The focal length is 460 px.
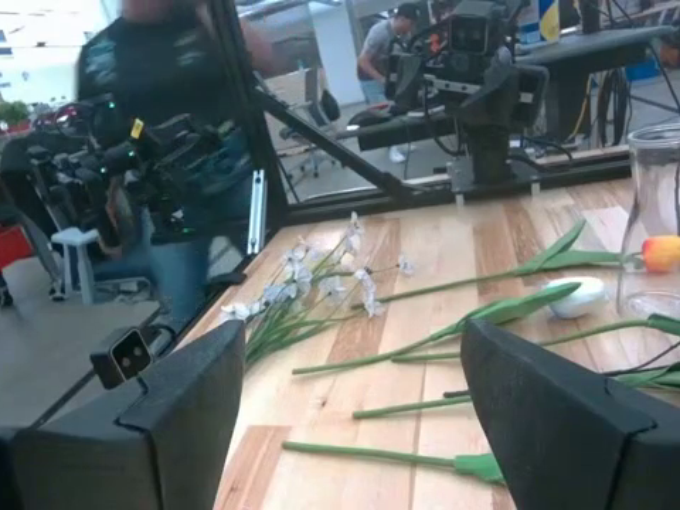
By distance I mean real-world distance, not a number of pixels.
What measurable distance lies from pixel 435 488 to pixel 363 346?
0.537ft

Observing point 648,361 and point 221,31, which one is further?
point 221,31

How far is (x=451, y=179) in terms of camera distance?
0.765 metres

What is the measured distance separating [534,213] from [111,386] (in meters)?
0.542

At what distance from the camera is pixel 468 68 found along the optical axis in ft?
1.764

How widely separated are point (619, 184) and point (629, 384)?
436 millimetres

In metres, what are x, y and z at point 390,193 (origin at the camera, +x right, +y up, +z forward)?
(0.080, 0.100, 0.753)

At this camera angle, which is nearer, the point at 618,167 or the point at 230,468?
the point at 230,468

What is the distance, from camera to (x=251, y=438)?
34.0 centimetres

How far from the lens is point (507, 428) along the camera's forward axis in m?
0.088

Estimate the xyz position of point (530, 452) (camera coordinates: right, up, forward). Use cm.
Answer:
(3.3, -3.4, 8.1)

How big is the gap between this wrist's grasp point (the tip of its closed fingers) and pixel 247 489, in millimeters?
240

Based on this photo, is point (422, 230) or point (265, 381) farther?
point (422, 230)

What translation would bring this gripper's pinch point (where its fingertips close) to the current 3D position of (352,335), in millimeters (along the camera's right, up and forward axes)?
(7, -58, 335)

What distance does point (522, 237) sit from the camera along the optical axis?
565mm

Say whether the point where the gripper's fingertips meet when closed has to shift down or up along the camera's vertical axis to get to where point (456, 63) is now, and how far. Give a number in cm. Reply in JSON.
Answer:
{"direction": "up", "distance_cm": 24.1}

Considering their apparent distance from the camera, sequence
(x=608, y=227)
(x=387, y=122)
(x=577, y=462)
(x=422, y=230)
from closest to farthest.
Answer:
(x=577, y=462), (x=608, y=227), (x=422, y=230), (x=387, y=122)

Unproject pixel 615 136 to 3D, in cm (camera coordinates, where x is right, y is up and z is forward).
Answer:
(84.0, 36.2, 145.5)

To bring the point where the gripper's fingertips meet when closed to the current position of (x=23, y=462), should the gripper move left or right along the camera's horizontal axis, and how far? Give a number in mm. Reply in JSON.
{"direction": "left", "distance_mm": 28}

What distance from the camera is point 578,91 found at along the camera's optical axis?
120.3 centimetres

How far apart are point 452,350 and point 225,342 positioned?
32.7 cm

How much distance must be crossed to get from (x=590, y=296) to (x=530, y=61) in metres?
0.907

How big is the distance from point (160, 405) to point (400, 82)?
54.7 centimetres

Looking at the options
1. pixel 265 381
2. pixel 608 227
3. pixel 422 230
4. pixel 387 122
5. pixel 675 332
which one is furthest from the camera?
pixel 387 122

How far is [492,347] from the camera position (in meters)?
0.093

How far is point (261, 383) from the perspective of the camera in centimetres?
40.1

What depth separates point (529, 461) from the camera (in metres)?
0.082
